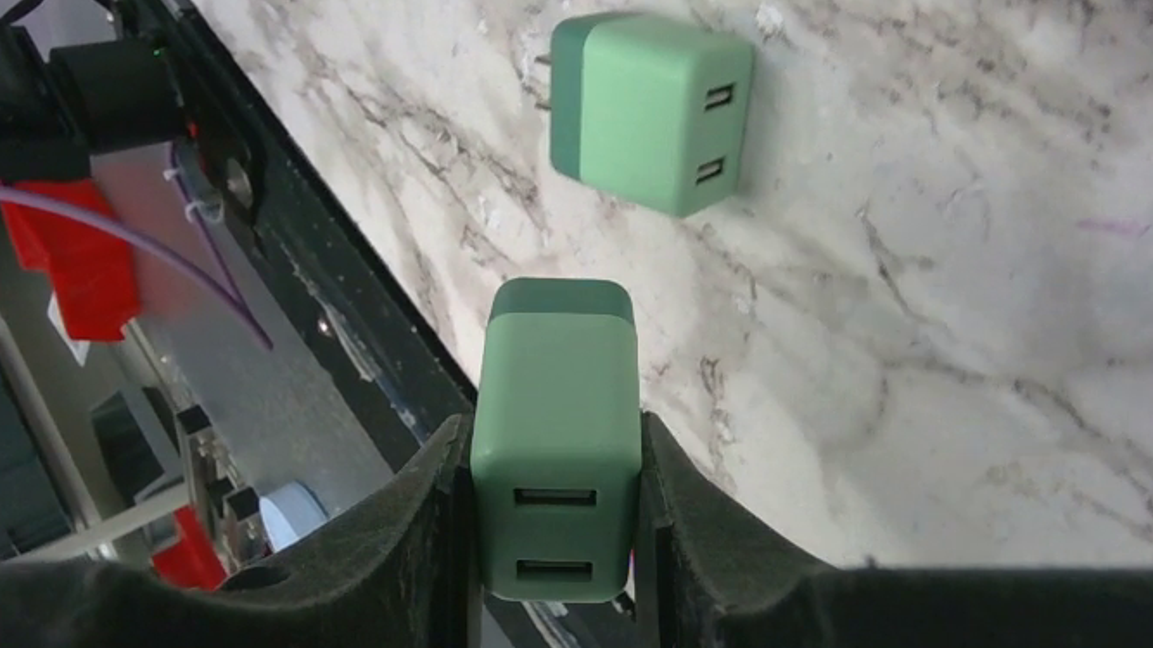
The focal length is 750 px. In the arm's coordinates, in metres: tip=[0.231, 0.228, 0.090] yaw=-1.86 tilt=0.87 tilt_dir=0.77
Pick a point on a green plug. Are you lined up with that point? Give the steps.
Green plug: at (650, 76)
Where the gripper would land if it went straight down: (785, 302)
Error right in the image ≈ -0.025 m
Error up in the image ≈ 0.058 m
Image right, in the arm's axes = (cos(yaw), sin(yaw)) = (cos(-1.86), sin(-1.86)) = (-0.285, -0.958)
Image up, in the arm's axes = (-sin(yaw), cos(yaw)) = (0.958, -0.285)
Move = error right * image right + error up * image up = -0.025 * (-0.285, -0.958) + 0.058 * (0.958, -0.285) = (0.063, 0.007) m
Goal = tip + move = (0.231, 0.228) + (0.063, 0.007) = (0.294, 0.235) m
Distance to move = sqrt(0.063^2 + 0.007^2) = 0.063 m
Lined up (within 0.02 m)? 0.063 >= 0.02, so no
